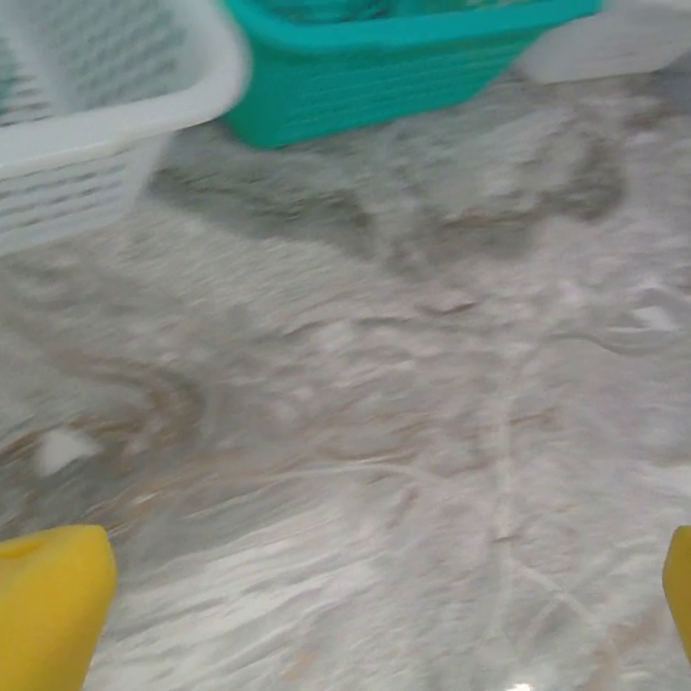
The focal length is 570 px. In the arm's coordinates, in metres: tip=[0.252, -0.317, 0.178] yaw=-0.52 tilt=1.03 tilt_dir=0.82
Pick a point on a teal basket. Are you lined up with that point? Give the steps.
Teal basket: at (393, 78)
Spot straight below the gripper: (241, 629)
Error right in the image ≈ 0.036 m
Error up in the image ≈ 0.269 m
Image right, in the arm's axes = (cos(yaw), sin(yaw)) = (cos(-0.52), sin(-0.52)) = (0.868, -0.497)
Image up, in the arm's axes = (-sin(yaw), cos(yaw)) = (0.497, 0.868)
Move = error right · image right + error up · image up = 0.036 · (0.868, -0.497) + 0.269 · (0.497, 0.868) = (0.165, 0.216) m
Goal = tip + move = (0.252, -0.317) + (0.165, 0.216) = (0.417, -0.101) m
Distance to move = √(0.165² + 0.216²) = 0.272 m
Lined up (within 0.02 m)? 0.272 ≥ 0.02, so no
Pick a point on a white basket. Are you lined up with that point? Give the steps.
White basket: at (115, 75)
Spot straight below the gripper: (241, 629)
Error right in the image ≈ -0.095 m
Error up in the image ≈ 0.221 m
Image right, in the arm's axes = (cos(yaw), sin(yaw)) = (cos(-0.52), sin(-0.52)) = (0.868, -0.497)
Image up, in the arm's axes = (-sin(yaw), cos(yaw)) = (0.497, 0.868)
Move = error right · image right + error up · image up = -0.095 · (0.868, -0.497) + 0.221 · (0.497, 0.868) = (0.027, 0.239) m
Goal = tip + move = (0.252, -0.317) + (0.027, 0.239) = (0.279, -0.078) m
Distance to move = √(0.027² + 0.239²) = 0.241 m
Lined up (within 0.02 m)? 0.241 ≥ 0.02, so no
